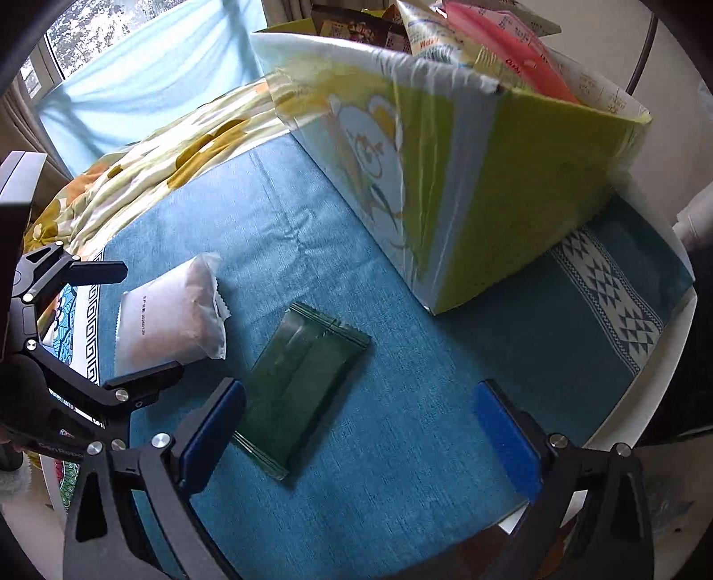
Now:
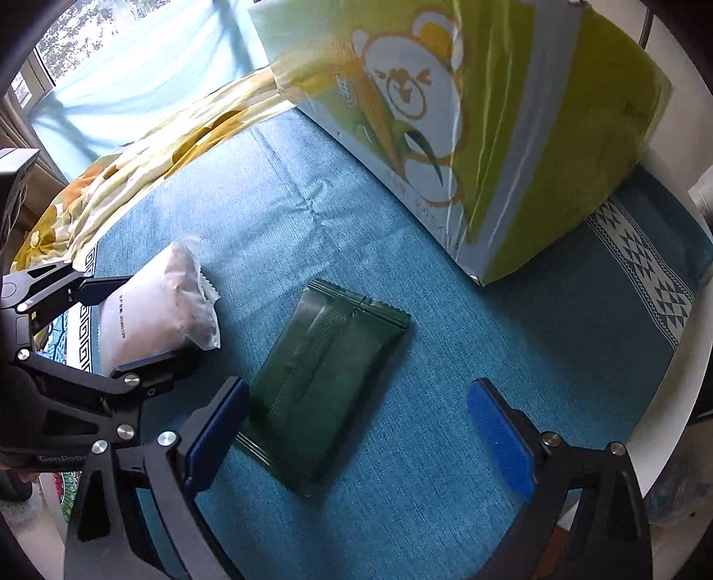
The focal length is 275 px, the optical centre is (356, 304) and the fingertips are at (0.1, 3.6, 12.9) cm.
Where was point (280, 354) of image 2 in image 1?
[264, 363]
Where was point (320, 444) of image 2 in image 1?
[292, 438]
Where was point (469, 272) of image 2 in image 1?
[423, 303]
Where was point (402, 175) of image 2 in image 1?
[371, 216]
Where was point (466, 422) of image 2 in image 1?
[413, 428]
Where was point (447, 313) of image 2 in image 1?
[403, 336]
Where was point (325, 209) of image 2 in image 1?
[309, 239]
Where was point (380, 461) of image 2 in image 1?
[340, 455]
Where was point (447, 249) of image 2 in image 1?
[406, 282]
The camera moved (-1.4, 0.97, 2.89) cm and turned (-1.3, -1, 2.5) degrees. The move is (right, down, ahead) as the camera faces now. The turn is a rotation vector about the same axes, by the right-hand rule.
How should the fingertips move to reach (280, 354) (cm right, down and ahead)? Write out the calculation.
Same point in image 1: (264, 363)
Lens distortion: small
Corrected for the turn = (264, 363) rotated by (1.3, 1, -2.5) degrees = (272, 360)
Parallax in x = 272 - 280 = -8 px, too small to triangulate
Depth by eye ≈ 13.2 cm
Right of the camera ≈ -3.8 cm
Down from the camera ≈ 2.5 cm
Offset = (right, down, depth) - fingertips = (-3.8, 2.5, 13.2) - (0.1, 3.6, 12.9) = (-3.9, -1.1, 0.3) cm
Is that point where the fingertips would close? maybe
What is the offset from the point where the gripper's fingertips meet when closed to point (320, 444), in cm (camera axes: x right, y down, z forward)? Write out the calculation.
Same point in image 1: (292, 438)
Lens distortion: too large to triangulate
Depth by eye ≈ 11.4 cm
Right of the camera ≈ -1.6 cm
Down from the camera ≈ 6.4 cm
Offset = (right, down, depth) - fingertips = (-1.6, 6.4, 11.4) - (0.1, 3.6, 12.9) = (-1.7, 2.8, -1.5) cm
Is that point where the fingertips would close? no
